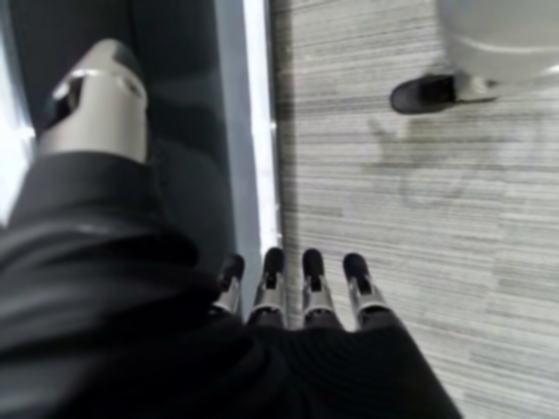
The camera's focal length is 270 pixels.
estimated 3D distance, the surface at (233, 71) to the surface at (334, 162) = 301 mm
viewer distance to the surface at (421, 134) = 562 mm
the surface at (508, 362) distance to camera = 582 mm
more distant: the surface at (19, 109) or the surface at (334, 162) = the surface at (334, 162)
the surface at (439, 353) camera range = 641 mm
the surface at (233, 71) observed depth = 544 mm
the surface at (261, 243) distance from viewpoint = 600 mm
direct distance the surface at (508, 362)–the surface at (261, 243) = 590 mm
